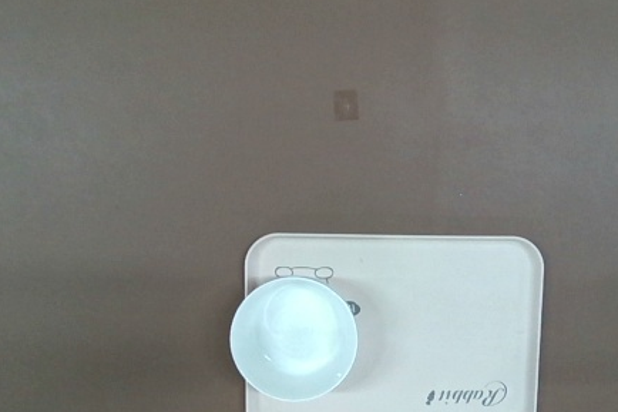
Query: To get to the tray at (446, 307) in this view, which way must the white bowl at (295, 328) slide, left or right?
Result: Right
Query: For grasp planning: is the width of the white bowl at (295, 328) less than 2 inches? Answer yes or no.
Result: No
